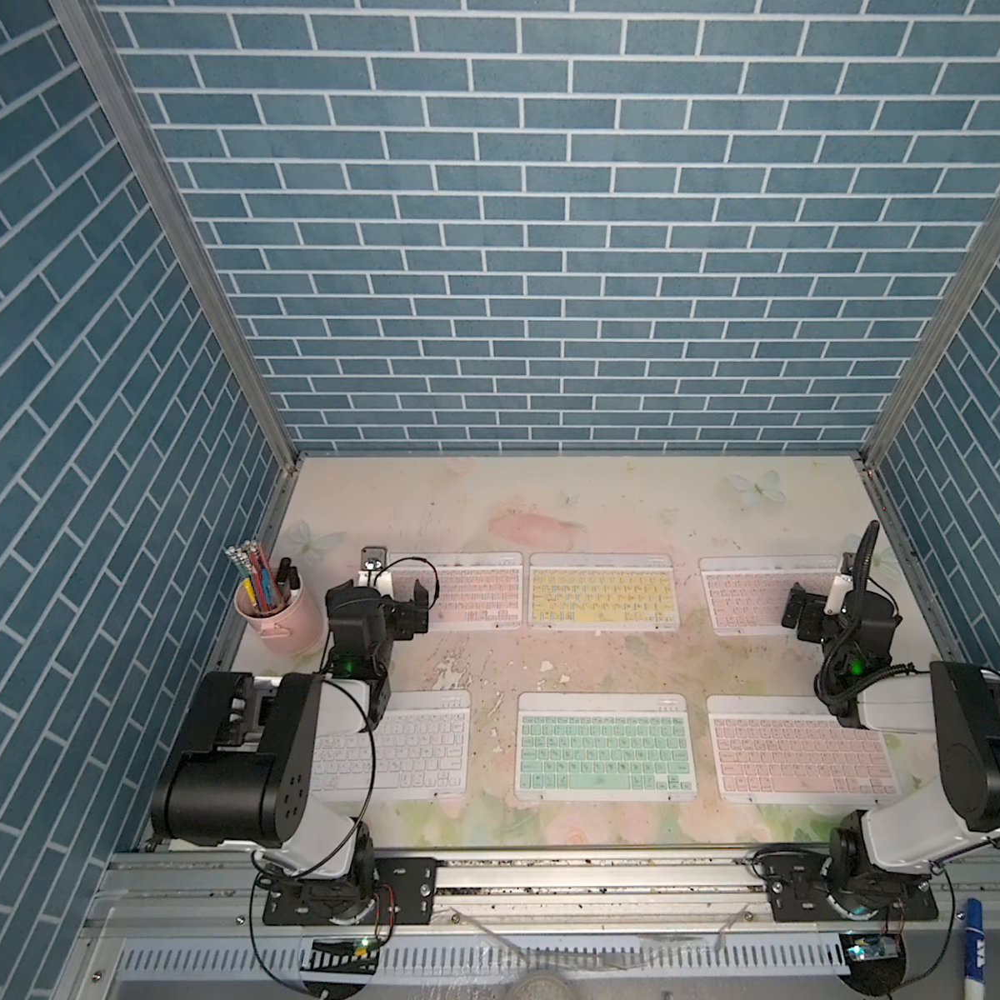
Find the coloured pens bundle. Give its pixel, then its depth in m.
(267, 592), 0.883 m
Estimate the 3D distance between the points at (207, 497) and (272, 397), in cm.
25.4
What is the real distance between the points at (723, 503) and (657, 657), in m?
0.36
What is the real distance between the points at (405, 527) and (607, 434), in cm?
43.9
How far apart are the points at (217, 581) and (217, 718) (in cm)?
61.3
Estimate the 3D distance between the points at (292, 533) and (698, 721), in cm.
76.6
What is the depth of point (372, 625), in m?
0.74
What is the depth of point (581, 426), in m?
1.23
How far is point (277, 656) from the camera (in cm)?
96.3
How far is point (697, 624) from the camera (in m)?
1.00
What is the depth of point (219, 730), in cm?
47.8
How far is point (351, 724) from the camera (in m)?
0.67
